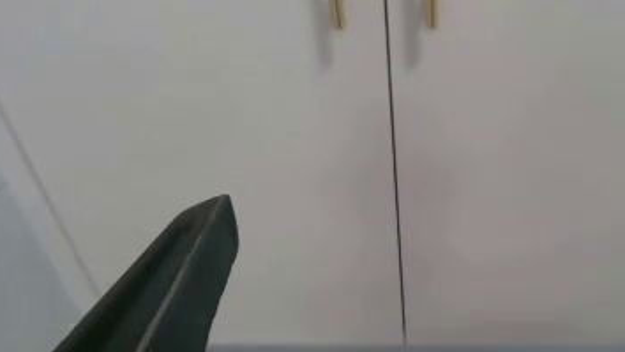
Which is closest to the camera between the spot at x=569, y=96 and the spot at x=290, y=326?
the spot at x=569, y=96

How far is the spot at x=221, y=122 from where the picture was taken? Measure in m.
0.633 m

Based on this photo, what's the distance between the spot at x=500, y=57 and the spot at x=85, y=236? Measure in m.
0.540 m

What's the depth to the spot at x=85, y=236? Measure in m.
0.755 m

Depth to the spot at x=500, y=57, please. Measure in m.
0.543 m

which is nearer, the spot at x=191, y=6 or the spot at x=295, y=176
the spot at x=191, y=6

